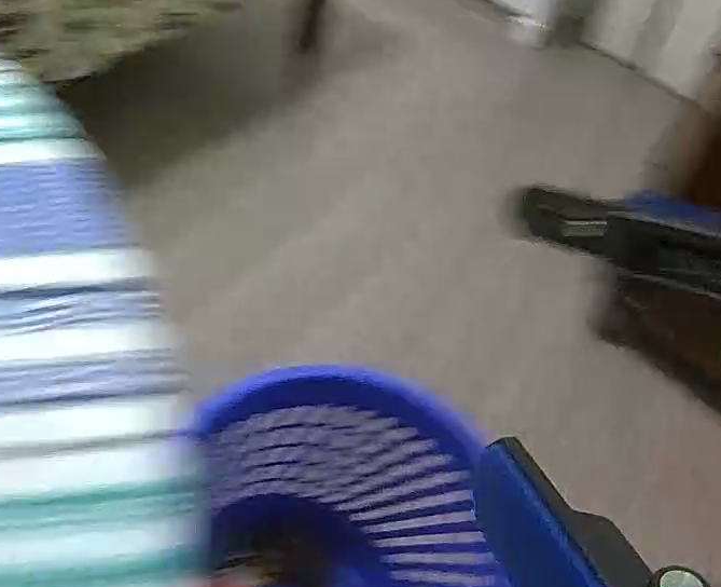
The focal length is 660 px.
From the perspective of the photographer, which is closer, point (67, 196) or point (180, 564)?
point (180, 564)

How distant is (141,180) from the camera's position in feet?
3.113

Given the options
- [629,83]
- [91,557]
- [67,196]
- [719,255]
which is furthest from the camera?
[629,83]

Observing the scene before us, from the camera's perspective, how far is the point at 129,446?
6.66 inches

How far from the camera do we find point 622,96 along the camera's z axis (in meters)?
1.791

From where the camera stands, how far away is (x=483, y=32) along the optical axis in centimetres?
178.8

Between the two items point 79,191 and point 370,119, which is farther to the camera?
point 370,119

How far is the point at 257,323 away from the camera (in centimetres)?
83.7

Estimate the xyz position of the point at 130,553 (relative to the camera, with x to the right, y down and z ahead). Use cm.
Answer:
(-5.5, 6.6, 14.9)

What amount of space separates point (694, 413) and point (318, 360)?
63.6 centimetres

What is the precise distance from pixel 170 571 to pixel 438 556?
413 mm

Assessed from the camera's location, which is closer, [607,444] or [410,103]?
[607,444]

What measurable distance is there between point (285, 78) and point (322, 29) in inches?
7.23

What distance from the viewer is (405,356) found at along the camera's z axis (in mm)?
876

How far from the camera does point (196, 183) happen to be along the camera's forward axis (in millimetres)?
983

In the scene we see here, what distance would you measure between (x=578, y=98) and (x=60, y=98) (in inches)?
51.01

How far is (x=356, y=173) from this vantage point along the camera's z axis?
112.2cm

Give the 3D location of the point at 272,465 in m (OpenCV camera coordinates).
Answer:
(-0.071, 0.145, 0.541)

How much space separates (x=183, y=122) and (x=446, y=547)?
0.843 m

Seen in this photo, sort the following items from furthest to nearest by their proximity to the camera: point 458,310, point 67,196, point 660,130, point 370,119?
point 660,130 → point 370,119 → point 458,310 → point 67,196

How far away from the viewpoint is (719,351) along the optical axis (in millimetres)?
940

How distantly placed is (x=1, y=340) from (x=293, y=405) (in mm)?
325

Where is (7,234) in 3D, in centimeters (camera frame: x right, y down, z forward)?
(-12.2, -2.0, 20.6)
